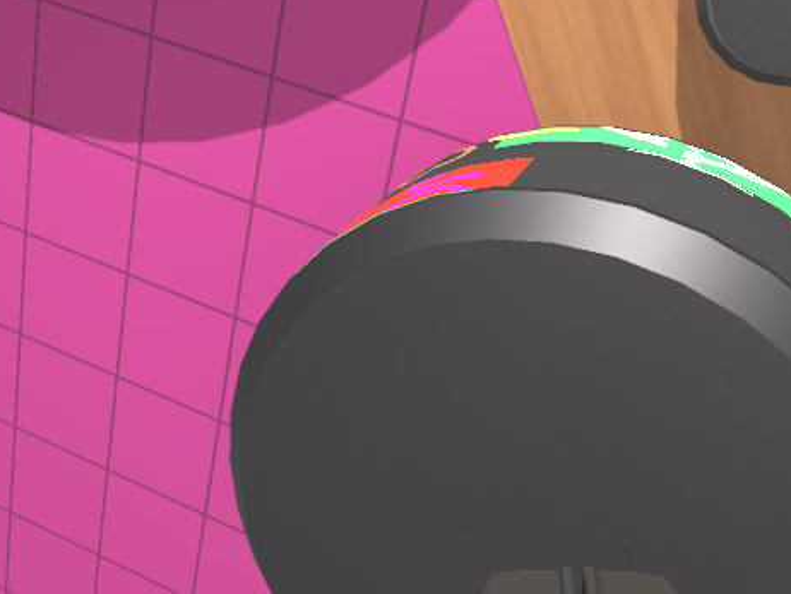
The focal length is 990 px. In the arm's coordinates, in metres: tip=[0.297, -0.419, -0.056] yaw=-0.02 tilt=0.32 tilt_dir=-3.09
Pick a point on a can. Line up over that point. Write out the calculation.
Can: at (586, 387)
Going straight down, the gripper lands at: (610, 490)
Offset right in the image ≈ -0.003 m
Offset up in the image ≈ 0.012 m
Image right, in the arm's axes = (cos(yaw), sin(yaw)) = (cos(-0.02), sin(-0.02)) = (1.000, -0.020)
Image up, in the arm's axes = (-sin(yaw), cos(yaw)) = (0.020, 1.000)
Move = offset right × image right + offset up × image up = -0.003 × (1.000, -0.020) + 0.012 × (0.020, 1.000) = (-0.003, 0.012) m
Target = tip + move = (0.297, -0.419) + (-0.003, 0.012) = (0.294, -0.407) m
Distance to move = √((-0.003)² + 0.012²) = 0.012 m
Lined up before the move (within 0.02 m)? 0.012 < 0.02, so yes
